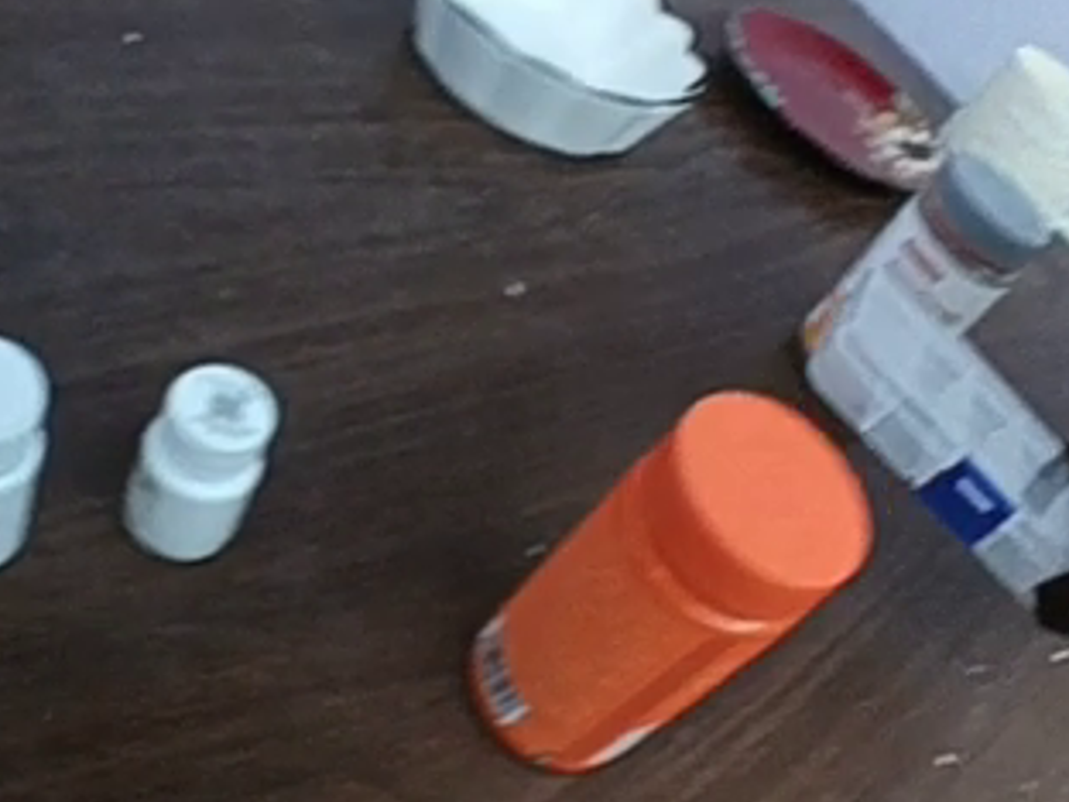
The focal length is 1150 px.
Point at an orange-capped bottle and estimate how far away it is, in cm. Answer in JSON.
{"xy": [738, 526], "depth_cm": 23.3}
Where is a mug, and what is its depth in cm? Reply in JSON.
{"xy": [1043, 125], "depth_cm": 62.3}
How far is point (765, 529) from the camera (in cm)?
23.5
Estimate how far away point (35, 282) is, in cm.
33.4
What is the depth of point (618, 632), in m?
0.26
